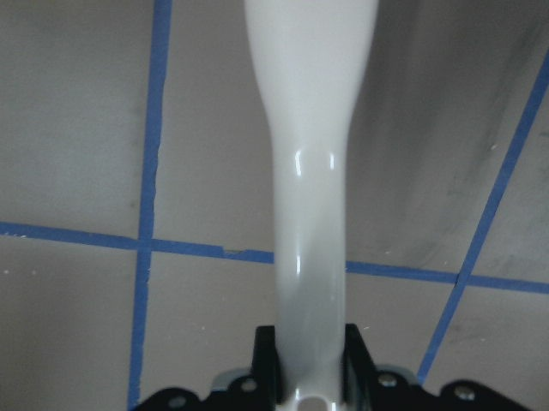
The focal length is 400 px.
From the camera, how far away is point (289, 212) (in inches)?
4.90

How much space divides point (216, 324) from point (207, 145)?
144 millimetres

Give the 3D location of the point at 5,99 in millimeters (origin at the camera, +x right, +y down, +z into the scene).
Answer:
(-160, -64, 235)

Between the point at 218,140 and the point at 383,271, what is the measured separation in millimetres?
159

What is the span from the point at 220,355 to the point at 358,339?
21.0 centimetres

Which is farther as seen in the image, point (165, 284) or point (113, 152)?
point (165, 284)

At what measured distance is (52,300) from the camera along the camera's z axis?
11.49 inches

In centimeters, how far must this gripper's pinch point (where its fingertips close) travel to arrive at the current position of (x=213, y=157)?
14.4

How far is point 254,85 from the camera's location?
0.244m

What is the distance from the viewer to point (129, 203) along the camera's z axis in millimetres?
267

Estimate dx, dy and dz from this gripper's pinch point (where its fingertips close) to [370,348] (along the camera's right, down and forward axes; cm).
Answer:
(6.7, 6.1, 17.5)

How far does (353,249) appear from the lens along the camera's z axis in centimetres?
29.6

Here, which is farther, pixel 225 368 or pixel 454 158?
pixel 225 368

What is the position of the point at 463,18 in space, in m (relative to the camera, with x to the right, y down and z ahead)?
(0.113, -0.114, 0.238)

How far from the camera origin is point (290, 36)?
112mm

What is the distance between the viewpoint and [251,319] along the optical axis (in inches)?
12.33

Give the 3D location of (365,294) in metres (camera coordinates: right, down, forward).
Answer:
(0.071, 0.069, 0.313)

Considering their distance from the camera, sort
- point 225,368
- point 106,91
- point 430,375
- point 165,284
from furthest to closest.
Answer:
point 430,375, point 225,368, point 165,284, point 106,91

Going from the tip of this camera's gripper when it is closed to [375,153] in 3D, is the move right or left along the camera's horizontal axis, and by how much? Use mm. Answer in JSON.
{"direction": "right", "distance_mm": 55}

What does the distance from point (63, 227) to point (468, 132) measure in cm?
28.2

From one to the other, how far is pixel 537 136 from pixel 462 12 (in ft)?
0.337

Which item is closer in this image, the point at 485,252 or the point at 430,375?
the point at 485,252

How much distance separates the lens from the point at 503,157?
0.908 feet

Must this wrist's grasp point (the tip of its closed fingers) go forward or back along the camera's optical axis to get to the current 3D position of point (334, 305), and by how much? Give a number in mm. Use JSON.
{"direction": "back", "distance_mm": 33}

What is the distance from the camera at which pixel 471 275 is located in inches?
12.37

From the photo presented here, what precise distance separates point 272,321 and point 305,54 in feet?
0.799

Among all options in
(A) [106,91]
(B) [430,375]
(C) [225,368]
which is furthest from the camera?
(B) [430,375]
